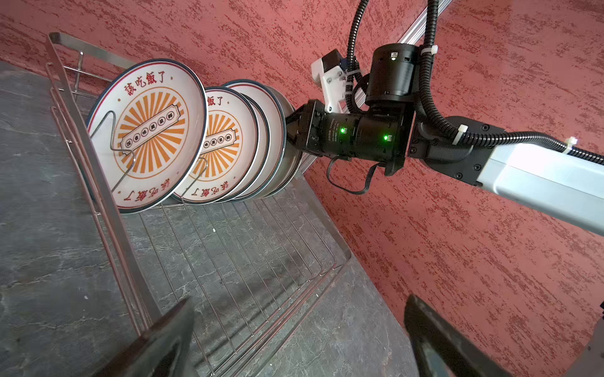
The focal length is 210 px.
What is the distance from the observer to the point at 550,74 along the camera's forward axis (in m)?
0.51

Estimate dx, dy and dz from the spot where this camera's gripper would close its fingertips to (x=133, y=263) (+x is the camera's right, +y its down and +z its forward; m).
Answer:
(-0.114, -0.002, 0.053)

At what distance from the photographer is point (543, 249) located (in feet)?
1.60

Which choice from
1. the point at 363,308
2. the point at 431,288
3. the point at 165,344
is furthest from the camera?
the point at 431,288

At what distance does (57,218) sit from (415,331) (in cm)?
33.8

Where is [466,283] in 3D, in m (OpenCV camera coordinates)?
(0.441, 0.238, 0.560)

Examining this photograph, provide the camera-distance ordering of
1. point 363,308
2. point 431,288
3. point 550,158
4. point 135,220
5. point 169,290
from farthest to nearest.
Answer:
1. point 431,288
2. point 363,308
3. point 135,220
4. point 169,290
5. point 550,158

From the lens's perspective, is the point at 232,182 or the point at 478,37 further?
the point at 478,37

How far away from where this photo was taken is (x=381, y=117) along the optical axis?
0.27 meters

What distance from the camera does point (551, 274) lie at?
0.48 metres

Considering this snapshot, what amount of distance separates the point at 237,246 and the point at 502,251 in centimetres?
63.5

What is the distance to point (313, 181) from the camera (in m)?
0.89

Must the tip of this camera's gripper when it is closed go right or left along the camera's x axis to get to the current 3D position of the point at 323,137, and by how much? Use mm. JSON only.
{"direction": "right", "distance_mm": 35}

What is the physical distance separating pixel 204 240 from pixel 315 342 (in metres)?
0.24

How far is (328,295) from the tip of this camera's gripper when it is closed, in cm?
39.9

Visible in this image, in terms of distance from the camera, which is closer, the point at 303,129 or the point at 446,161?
the point at 446,161

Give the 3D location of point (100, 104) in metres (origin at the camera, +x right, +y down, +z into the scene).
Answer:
(-0.258, -0.100, 0.275)

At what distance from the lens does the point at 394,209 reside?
686 millimetres

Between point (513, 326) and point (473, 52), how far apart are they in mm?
680

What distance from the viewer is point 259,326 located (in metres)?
0.30

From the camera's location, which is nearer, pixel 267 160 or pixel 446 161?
pixel 446 161

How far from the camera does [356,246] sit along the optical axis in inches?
29.32

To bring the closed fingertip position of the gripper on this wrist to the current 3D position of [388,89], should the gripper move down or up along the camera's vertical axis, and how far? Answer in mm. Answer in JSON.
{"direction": "up", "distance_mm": 158}

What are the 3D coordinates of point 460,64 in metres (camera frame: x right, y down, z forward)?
(0.475, -0.340, 0.626)

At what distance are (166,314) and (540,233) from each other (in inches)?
29.12

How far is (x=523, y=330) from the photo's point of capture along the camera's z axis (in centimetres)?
49.1
